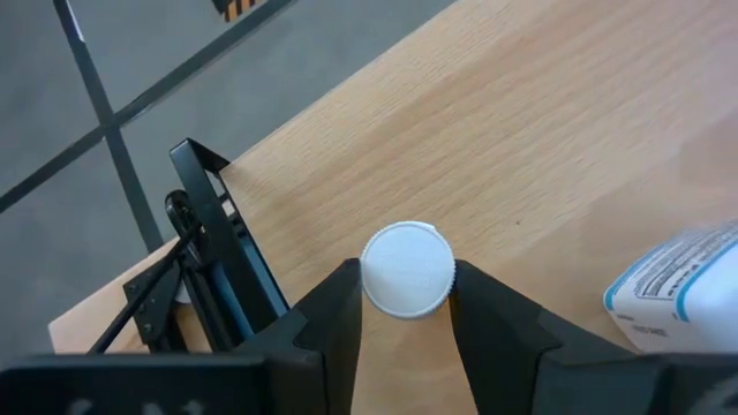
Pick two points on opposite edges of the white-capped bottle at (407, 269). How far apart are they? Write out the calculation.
True size ≈ 2.6 cm
Endpoints: (407, 221), (407, 318)
Size in the image = 318 − 221 = 97 px
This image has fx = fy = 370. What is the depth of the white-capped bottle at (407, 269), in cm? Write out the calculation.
Distance = focal length × true size ÷ size in the image = 370 × 2.6 ÷ 97 = 9.9 cm
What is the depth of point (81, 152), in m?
1.523
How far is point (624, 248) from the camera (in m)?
0.146
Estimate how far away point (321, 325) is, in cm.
6.6
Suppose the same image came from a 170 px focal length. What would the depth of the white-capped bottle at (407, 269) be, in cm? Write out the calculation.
Distance = focal length × true size ÷ size in the image = 170 × 2.6 ÷ 97 = 4.6 cm
